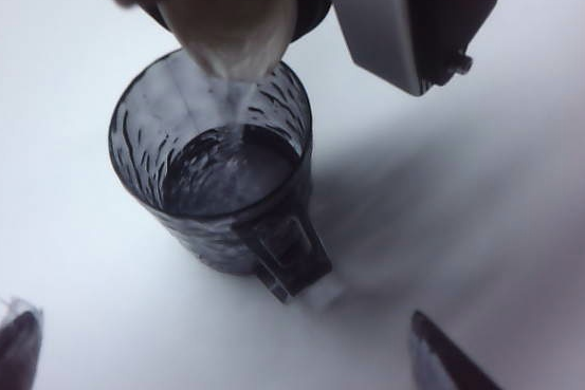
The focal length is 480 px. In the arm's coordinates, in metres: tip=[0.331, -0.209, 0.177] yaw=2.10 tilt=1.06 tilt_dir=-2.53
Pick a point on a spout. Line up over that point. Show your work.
Spout: at (231, 21)
Spot straight below the gripper: (290, 389)
Gap right in the image ≈ -0.001 m
Gap up in the image ≈ 0.081 m
Image right, in the arm's axes = (cos(yaw), sin(yaw)) = (cos(2.10), sin(2.10)) = (-0.505, 0.863)
Image up, in the arm's axes = (-sin(yaw), cos(yaw)) = (-0.863, -0.505)
Move = gap right · image right + gap up · image up = -0.001 · (-0.505, 0.863) + 0.081 · (-0.863, -0.505) = (-0.069, -0.042) m
Goal = tip + move = (0.331, -0.209) + (-0.069, -0.042) = (0.262, -0.251) m
Distance to move = √((-0.069)² + (-0.042)²) = 0.081 m
Lined up before moving (within 0.02 m)? 0.081 ≥ 0.02, so no
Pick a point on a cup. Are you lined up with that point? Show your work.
Cup: at (216, 169)
Spot straight below the gripper: (290, 389)
Gap right in the image ≈ -0.036 m
Gap up in the image ≈ 0.101 m
Image right, in the arm's axes = (cos(yaw), sin(yaw)) = (cos(2.10), sin(2.10)) = (-0.505, 0.863)
Image up, in the arm's axes = (-sin(yaw), cos(yaw)) = (-0.863, -0.505)
Move = gap right · image right + gap up · image up = -0.036 · (-0.505, 0.863) + 0.101 · (-0.863, -0.505) = (-0.069, -0.082) m
Goal = tip + move = (0.331, -0.209) + (-0.069, -0.082) = (0.262, -0.291) m
Distance to move = √((-0.069)² + (-0.082)²) = 0.107 m
Lined up (within 0.02 m)? 0.107 ≥ 0.02, so no
